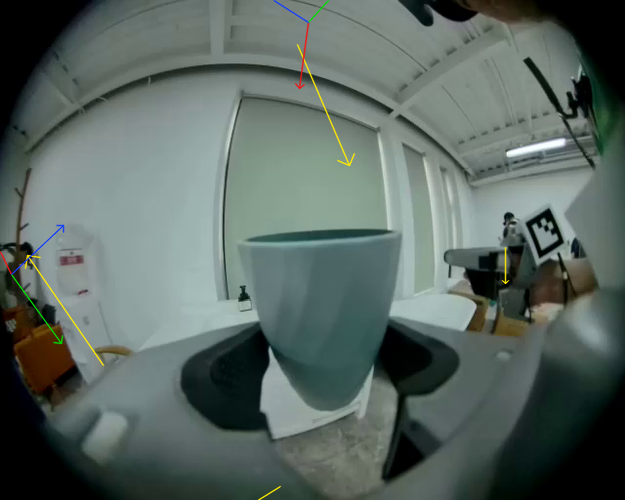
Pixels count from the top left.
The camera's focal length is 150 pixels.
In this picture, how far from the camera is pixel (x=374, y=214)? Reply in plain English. Pixel (x=374, y=214) lies at roughly 5.1ft from the camera.
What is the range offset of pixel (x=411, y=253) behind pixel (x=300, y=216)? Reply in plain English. Taking pixel (x=300, y=216) as the reference, pixel (x=411, y=253) is farther away by 1.2ft.
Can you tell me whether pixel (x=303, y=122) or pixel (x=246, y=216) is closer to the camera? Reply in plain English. Pixel (x=303, y=122) and pixel (x=246, y=216) differ in depth, and the closer of them is pixel (x=246, y=216).
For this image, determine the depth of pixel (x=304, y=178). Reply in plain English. In camera coordinates, pixel (x=304, y=178) has a depth of 4.1ft.
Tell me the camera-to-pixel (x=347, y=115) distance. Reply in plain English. From the viewpoint of this photo, pixel (x=347, y=115) is 4.6ft away.
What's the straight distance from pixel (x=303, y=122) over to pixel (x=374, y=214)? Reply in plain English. In the real scene, pixel (x=303, y=122) and pixel (x=374, y=214) are separated by 4.1ft, point to point.
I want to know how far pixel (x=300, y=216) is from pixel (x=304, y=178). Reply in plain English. Taking depth into account, pixel (x=300, y=216) and pixel (x=304, y=178) are 1.2ft apart.
